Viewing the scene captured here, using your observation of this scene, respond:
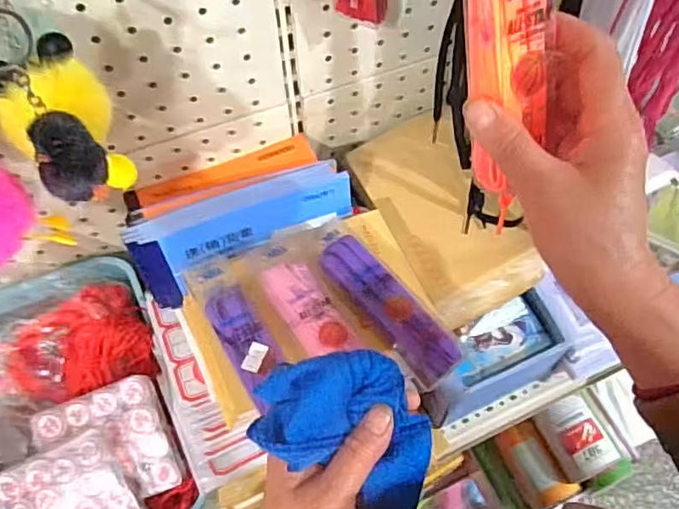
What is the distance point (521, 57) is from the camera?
0.946ft

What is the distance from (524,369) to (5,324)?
0.49 m

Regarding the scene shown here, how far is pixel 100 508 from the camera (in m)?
0.48

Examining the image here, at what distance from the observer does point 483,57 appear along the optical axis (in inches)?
11.38

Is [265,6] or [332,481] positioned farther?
[265,6]

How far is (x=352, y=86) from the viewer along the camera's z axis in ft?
1.85

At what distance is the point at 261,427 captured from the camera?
0.31m

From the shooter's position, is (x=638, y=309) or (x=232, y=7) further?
(x=232, y=7)

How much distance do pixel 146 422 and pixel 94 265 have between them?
178 mm

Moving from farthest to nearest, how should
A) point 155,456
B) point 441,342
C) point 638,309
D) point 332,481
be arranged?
point 155,456 → point 441,342 → point 332,481 → point 638,309

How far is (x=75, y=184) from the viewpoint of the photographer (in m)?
0.33

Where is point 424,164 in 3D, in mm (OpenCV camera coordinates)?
(85, -87, 587)

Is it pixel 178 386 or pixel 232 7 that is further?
pixel 178 386

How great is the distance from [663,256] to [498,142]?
44.2 cm

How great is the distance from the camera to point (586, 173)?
273 mm

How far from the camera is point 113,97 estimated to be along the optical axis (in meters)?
0.47

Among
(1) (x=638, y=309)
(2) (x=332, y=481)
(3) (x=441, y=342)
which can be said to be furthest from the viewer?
(3) (x=441, y=342)

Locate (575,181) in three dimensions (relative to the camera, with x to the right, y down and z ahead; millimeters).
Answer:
(110, -34, 273)

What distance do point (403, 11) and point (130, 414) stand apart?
407 millimetres

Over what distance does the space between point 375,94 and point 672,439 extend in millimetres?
402

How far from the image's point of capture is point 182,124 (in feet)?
1.70

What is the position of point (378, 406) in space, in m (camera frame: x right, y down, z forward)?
(0.022, 0.087, 0.330)

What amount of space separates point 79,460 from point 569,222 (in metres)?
0.42
